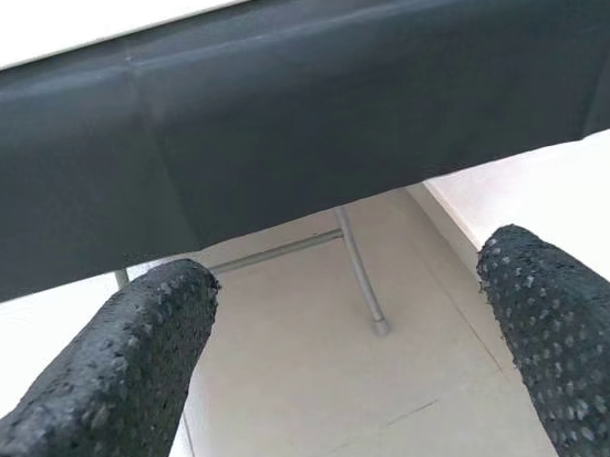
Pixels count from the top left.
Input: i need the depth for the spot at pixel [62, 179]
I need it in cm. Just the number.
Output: 29.5
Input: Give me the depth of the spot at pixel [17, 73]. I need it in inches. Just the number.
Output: 9.8
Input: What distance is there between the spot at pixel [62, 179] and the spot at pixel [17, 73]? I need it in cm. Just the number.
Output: 7.1
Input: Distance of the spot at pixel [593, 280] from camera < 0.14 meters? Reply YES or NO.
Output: YES.
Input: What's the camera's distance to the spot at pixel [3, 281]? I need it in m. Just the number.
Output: 0.372
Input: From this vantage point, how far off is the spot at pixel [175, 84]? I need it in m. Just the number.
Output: 0.261
